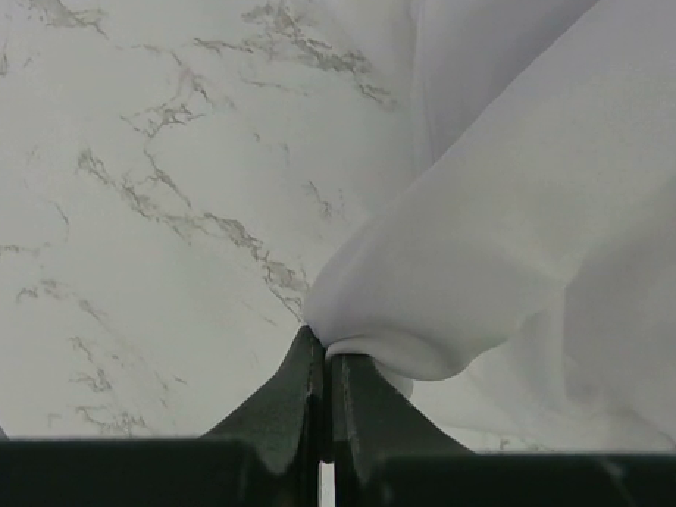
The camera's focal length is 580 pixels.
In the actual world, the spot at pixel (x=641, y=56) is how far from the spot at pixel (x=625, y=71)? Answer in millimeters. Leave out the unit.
7
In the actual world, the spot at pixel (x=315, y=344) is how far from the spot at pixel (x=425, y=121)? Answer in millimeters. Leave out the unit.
134
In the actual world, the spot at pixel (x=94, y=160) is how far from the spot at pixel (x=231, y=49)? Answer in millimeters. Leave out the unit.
103
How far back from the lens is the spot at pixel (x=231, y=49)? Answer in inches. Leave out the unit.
10.4
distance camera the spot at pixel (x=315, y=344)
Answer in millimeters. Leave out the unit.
126
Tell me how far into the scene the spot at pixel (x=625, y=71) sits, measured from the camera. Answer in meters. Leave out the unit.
0.163
